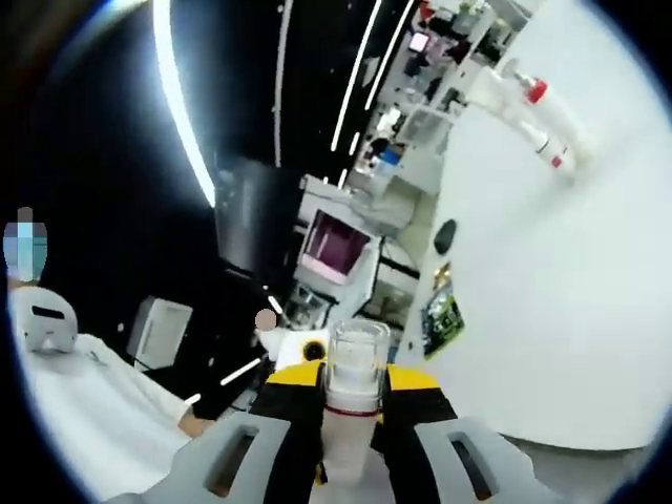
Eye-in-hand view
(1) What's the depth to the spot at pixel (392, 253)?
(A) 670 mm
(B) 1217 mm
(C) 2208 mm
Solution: C
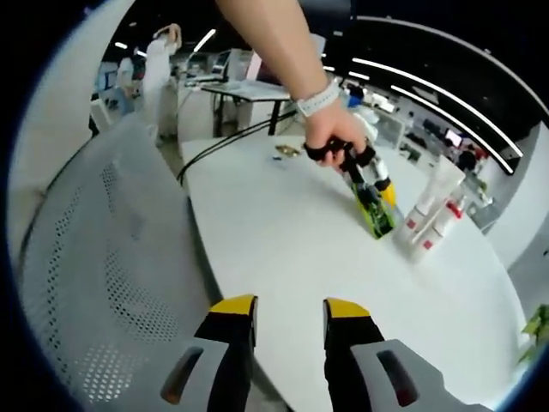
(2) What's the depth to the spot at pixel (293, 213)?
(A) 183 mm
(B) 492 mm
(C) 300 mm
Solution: C
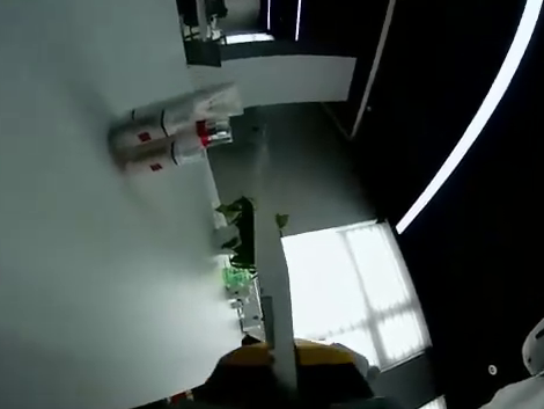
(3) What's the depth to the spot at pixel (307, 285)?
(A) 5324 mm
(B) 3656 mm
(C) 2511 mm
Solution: C
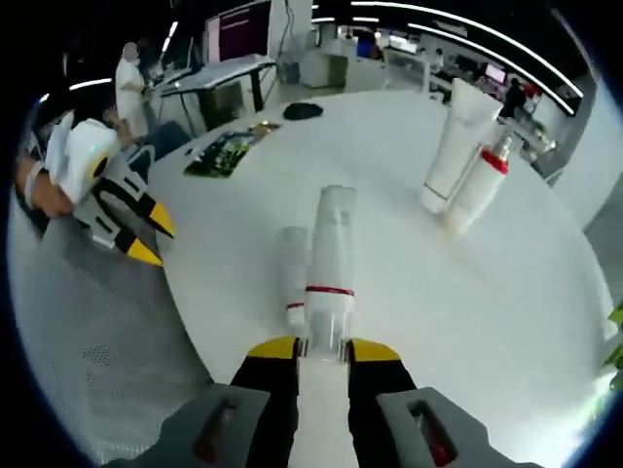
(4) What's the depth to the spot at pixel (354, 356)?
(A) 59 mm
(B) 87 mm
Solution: B
